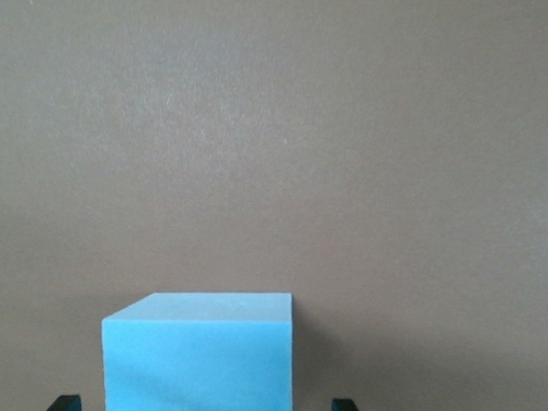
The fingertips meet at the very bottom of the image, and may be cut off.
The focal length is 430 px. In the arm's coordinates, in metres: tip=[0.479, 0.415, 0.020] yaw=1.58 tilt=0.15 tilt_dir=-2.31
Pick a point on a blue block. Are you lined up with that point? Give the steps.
Blue block: pixel (197, 363)
Spot straight below the gripper: (210, 407)
Error right in the picture ~ 0.003 m
Error up in the picture ~ 0.029 m
Picture right, in the arm's axes = (cos(yaw), sin(yaw)) = (cos(1.58), sin(1.58)) = (-0.009, 1.000)
Picture up, in the arm's axes = (-sin(yaw), cos(yaw)) = (-1.000, -0.009)
Move = error right * picture right + error up * picture up = 0.003 * (-0.009, 1.000) + 0.029 * (-1.000, -0.009) = (-0.029, 0.003) m
Goal = tip + move = (0.479, 0.415) + (-0.029, 0.003) = (0.450, 0.418) m
Distance to move = sqrt((-0.029)**2 + 0.003**2) = 0.029 m
Lined up (within 0.02 m)? 0.029 >= 0.02, so no
